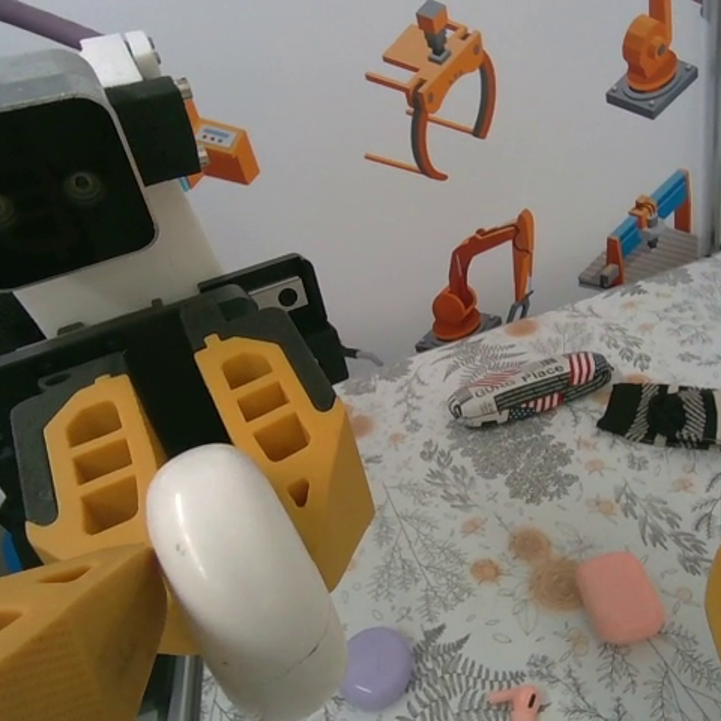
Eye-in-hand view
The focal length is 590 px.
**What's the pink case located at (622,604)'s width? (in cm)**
Probably around 4.4 cm.

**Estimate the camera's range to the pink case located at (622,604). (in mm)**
The depth is 365 mm.

